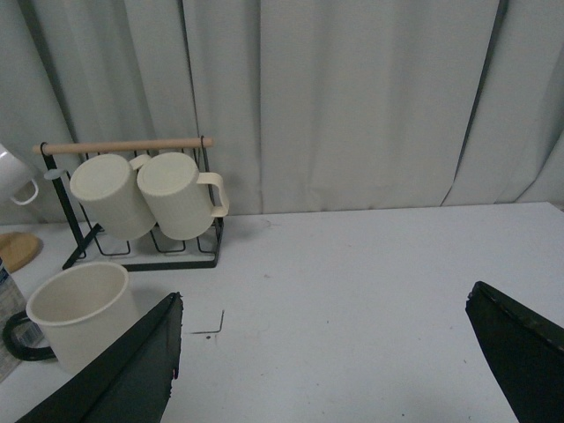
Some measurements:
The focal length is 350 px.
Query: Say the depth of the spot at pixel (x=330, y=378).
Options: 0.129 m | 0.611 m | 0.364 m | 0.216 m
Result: 0.364 m
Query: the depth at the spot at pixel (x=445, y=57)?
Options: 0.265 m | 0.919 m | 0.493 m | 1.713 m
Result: 0.493 m
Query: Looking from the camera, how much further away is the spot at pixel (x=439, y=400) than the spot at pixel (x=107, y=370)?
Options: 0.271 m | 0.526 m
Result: 0.271 m
